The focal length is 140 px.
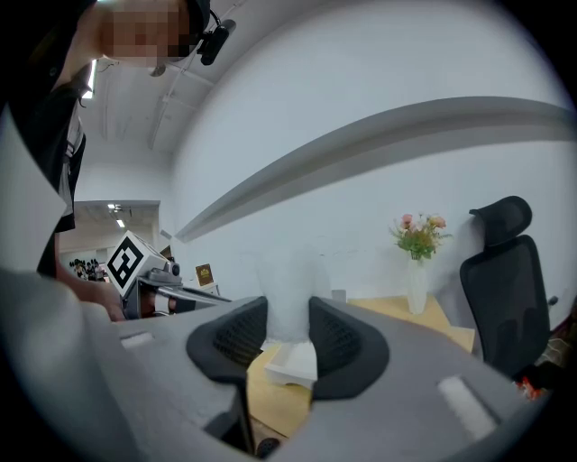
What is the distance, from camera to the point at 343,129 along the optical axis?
0.472m

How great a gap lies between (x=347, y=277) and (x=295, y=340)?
0.633 metres

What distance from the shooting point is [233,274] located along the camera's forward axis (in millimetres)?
1146

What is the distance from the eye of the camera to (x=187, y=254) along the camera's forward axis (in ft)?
5.914

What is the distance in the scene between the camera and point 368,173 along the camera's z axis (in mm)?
566

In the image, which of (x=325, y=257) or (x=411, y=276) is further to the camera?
(x=325, y=257)

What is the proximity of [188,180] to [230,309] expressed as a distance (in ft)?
5.815

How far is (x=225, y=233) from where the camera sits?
1.161 m

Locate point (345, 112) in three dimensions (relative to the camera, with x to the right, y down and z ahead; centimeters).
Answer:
(23.6, -48.9, 44.0)

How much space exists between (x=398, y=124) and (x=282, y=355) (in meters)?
1.026

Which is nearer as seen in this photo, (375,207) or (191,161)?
(375,207)

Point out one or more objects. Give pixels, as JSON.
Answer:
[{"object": "box", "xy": [295, 363]}]

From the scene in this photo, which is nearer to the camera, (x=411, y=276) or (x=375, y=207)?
(x=411, y=276)

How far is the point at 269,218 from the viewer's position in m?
0.887

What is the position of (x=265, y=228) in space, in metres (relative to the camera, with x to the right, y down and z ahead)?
(-0.158, -0.007, 0.907)

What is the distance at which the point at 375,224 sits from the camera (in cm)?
56.6

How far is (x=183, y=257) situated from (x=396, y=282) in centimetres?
255.5

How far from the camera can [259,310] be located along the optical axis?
3.72 inches
